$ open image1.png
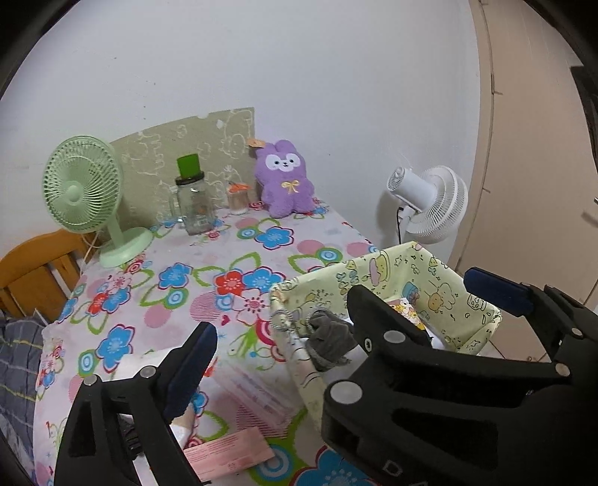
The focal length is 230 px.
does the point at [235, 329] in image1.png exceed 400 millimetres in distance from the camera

no

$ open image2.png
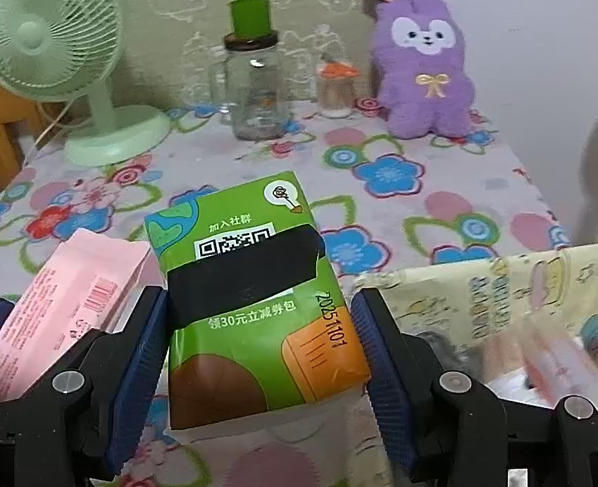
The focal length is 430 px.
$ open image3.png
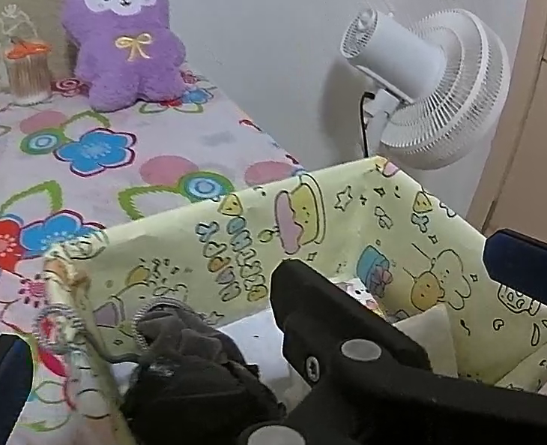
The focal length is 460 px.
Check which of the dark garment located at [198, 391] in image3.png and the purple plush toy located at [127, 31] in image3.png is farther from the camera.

the purple plush toy

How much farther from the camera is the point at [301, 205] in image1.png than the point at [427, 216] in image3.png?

320 millimetres

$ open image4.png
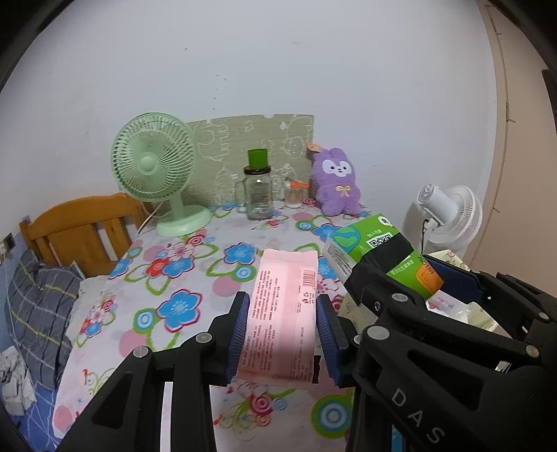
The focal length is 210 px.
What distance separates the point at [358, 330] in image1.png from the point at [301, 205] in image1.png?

501 millimetres

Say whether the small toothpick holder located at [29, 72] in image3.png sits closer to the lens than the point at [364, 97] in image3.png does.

yes

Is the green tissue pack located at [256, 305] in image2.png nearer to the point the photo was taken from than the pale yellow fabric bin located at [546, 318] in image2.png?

yes

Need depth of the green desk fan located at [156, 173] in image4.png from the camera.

388 millimetres

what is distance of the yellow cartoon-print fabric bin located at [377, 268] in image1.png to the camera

255 millimetres

